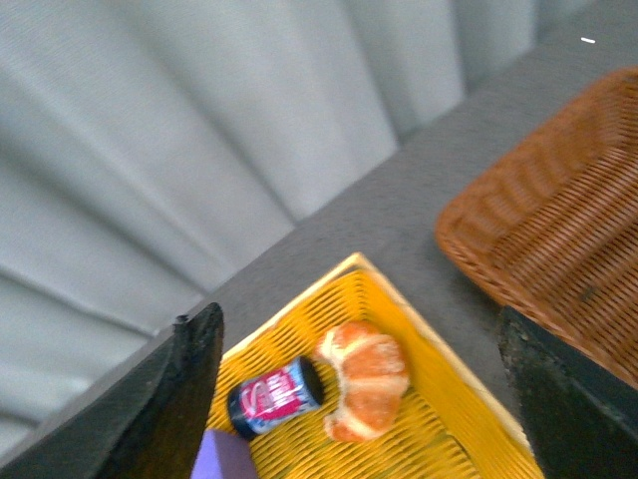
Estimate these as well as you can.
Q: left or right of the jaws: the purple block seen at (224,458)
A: left
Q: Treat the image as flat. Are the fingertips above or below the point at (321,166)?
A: Below
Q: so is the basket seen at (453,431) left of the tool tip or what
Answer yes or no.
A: No
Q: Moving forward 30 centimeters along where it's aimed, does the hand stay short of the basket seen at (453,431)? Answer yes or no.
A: No
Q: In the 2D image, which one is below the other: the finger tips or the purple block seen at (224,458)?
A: The purple block seen at (224,458)
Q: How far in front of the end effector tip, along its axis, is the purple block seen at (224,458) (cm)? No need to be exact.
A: 11
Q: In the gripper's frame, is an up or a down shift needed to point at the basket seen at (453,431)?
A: down
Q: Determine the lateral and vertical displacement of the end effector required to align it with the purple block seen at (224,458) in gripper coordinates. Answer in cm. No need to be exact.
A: left 9, then down 24
